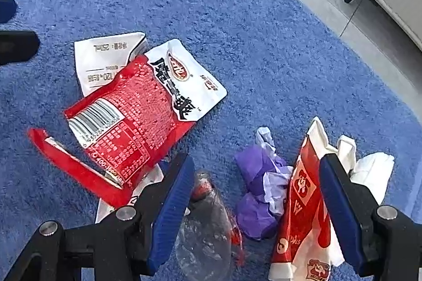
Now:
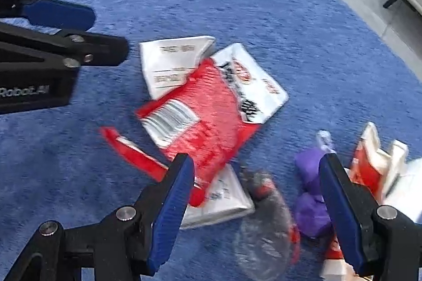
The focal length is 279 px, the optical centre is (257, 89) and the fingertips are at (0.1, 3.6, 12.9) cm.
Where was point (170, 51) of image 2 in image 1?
[103, 49]
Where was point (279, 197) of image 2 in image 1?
[217, 198]
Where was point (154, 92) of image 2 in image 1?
[87, 91]
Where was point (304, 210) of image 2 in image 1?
[246, 211]
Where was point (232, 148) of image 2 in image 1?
[161, 147]
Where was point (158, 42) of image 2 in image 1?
[92, 41]
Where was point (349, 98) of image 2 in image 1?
[295, 92]
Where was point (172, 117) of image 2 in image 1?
[98, 116]
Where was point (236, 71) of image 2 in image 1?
[172, 68]
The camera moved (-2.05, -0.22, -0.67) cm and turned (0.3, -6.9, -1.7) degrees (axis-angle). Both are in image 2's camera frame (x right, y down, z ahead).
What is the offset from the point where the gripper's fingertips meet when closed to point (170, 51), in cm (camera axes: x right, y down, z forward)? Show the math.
In image 1: (103, 49)
Lens distortion: too large to triangulate
Estimated depth ≈ 16.7 cm
Right of the camera ≈ -5.4 cm
Down from the camera ≈ -2.4 cm
From the fingertips = (right, down, depth) − fingertips = (-5.4, -2.4, 16.7) − (0.1, 3.6, 12.9) = (-5.5, -6.0, 3.8) cm
If I closed now, would that point be between the fingertips? no
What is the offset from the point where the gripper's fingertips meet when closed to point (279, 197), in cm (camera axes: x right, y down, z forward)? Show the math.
In image 1: (217, 198)
Lens distortion: too large to triangulate
Estimated depth ≈ 16.6 cm
Right of the camera ≈ 1.4 cm
Down from the camera ≈ 6.8 cm
From the fingertips = (right, down, depth) − fingertips = (1.4, 6.8, 16.6) − (0.1, 3.6, 12.9) = (1.3, 3.2, 3.7) cm
If I closed now, would that point be between the fingertips? no
